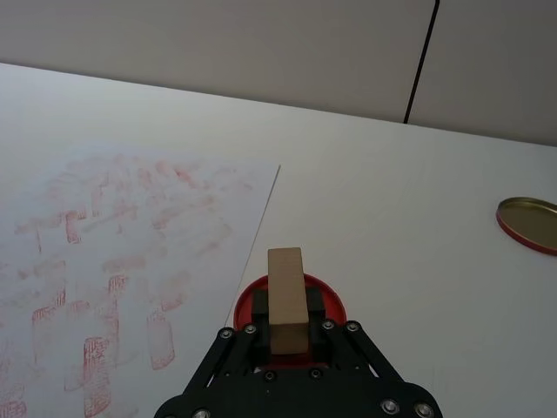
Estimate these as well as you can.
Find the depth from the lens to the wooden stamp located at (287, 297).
Close to 162 mm.
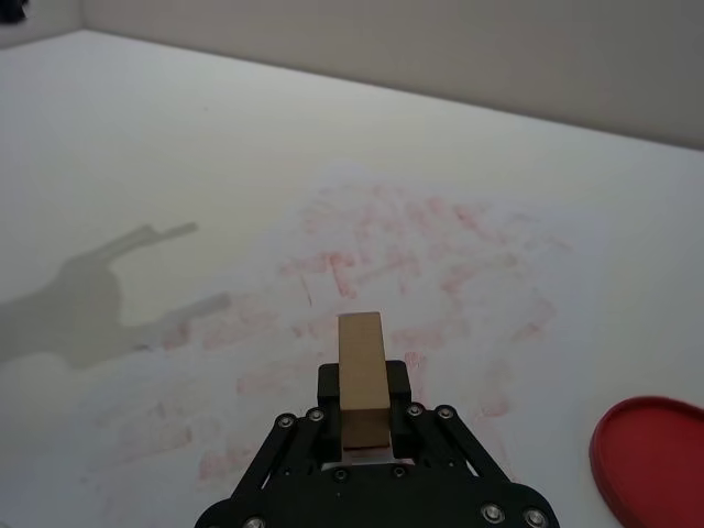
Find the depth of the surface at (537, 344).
Close to 220 mm.
